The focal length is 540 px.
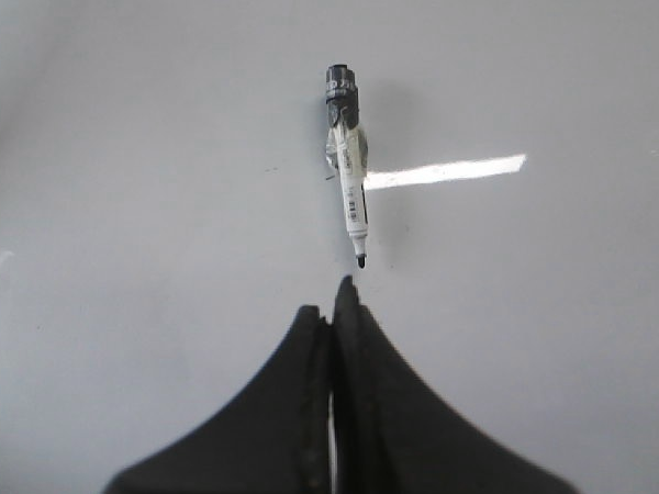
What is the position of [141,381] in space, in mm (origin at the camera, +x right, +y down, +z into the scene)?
(-132, 94, 387)

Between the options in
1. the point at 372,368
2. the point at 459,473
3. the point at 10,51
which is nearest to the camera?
the point at 459,473

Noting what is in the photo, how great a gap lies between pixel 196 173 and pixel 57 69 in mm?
119

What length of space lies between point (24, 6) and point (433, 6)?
11.18 inches

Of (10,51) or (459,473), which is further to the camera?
(10,51)

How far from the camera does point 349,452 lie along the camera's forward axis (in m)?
0.091

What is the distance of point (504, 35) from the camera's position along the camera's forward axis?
0.375 metres

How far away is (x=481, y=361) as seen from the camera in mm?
387

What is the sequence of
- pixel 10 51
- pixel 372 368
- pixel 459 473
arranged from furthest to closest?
pixel 10 51 > pixel 372 368 > pixel 459 473

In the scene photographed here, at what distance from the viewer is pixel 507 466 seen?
64mm

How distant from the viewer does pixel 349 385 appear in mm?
97

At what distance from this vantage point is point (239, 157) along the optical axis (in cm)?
37.9

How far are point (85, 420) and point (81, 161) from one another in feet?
0.594

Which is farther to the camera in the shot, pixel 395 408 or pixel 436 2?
pixel 436 2

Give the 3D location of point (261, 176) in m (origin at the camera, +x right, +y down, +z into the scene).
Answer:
(-0.048, -0.050, 0.380)

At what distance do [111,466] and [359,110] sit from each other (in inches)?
11.98

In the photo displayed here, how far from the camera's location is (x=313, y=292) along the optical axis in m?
0.385

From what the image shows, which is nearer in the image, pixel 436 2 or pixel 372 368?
pixel 372 368

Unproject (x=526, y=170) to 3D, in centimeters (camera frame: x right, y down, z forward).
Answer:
(14.0, -5.4, 38.0)

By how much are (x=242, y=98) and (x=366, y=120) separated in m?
0.089

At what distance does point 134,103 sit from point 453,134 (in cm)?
22.5

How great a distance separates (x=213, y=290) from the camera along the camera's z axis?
38.4 cm

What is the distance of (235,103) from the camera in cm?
37.7
